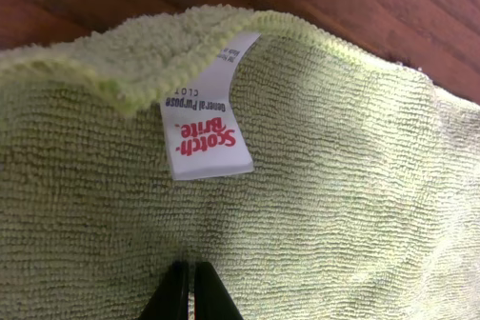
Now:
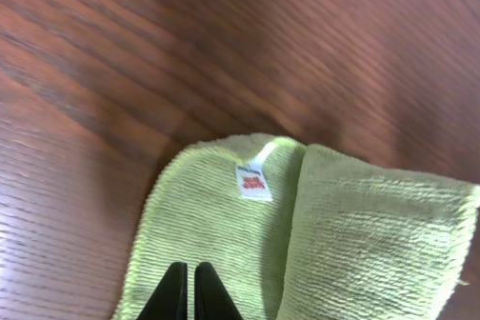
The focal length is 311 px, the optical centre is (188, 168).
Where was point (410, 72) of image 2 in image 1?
out of view
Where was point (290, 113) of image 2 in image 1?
out of view
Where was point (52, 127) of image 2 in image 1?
out of view
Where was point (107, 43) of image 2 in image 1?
out of view
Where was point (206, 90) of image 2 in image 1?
out of view
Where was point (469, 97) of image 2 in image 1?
out of view
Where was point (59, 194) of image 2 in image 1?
out of view
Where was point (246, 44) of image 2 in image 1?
out of view
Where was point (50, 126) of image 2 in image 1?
out of view
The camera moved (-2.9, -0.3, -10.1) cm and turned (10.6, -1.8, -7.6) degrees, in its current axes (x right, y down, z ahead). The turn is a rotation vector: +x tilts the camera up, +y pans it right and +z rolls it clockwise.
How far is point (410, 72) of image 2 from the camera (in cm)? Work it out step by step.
In image 1: out of view, so can't triangulate
Depth by eye ≈ 22.6 cm
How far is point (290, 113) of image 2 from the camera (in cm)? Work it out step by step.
In image 1: out of view, so can't triangulate
Depth by eye ≈ 19.3 cm
